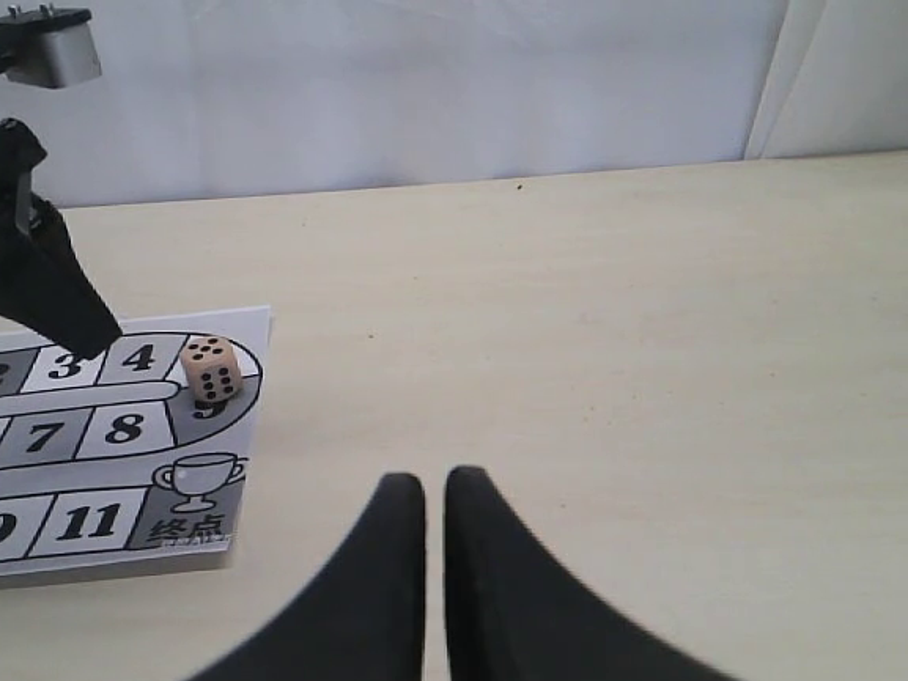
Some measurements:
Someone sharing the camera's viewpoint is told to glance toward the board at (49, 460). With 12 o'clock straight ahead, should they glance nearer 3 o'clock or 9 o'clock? 9 o'clock.
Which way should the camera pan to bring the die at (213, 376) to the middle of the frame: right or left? Left.
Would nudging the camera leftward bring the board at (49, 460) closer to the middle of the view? Yes.
